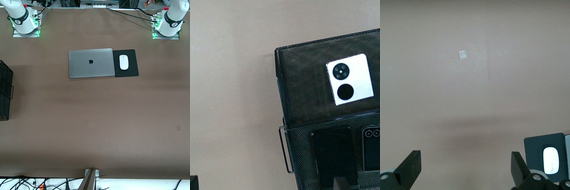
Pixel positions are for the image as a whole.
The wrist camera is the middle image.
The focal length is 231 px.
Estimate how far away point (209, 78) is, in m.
0.523
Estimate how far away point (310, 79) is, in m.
0.516
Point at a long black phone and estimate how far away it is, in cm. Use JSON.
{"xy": [335, 158], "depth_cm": 40.8}
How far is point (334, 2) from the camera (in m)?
0.486
